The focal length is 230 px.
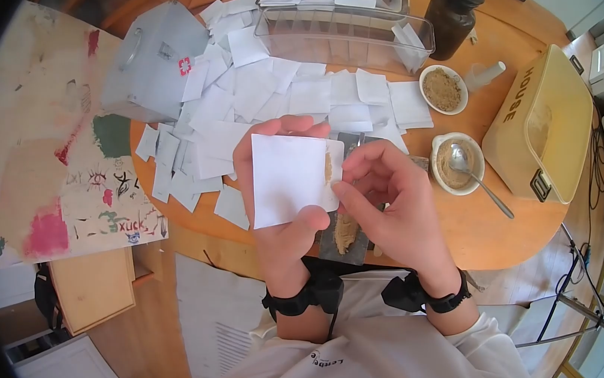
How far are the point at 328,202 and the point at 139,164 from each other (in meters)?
0.492

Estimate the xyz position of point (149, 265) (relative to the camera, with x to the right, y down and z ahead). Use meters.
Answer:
(-1.026, 0.500, 1.229)

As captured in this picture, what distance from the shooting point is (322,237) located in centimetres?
28.4

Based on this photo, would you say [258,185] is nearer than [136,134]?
Yes

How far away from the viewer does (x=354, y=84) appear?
34.5 cm

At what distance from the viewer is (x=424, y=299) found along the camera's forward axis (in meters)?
0.216

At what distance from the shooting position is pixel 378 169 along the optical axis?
20.4 cm

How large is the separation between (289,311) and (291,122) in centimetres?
22.1

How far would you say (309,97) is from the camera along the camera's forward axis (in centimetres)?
34.8

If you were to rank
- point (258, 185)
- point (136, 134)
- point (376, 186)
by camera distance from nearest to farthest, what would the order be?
point (258, 185) → point (376, 186) → point (136, 134)

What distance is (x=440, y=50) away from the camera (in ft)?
0.991

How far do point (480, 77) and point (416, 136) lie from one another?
0.159 meters

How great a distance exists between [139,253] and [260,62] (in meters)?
1.545

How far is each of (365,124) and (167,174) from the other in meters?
0.399

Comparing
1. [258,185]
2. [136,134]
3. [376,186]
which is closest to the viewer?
[258,185]

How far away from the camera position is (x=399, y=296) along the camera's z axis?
0.740 ft

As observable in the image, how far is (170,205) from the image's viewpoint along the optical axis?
1.428 ft

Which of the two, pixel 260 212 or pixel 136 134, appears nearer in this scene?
pixel 260 212

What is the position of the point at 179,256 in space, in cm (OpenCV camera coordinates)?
(-71.7, 38.9, 116.8)

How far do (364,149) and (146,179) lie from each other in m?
0.500

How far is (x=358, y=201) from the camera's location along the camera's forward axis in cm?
18.6

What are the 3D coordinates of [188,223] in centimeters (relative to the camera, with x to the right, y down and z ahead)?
(-23.2, 6.9, 42.4)
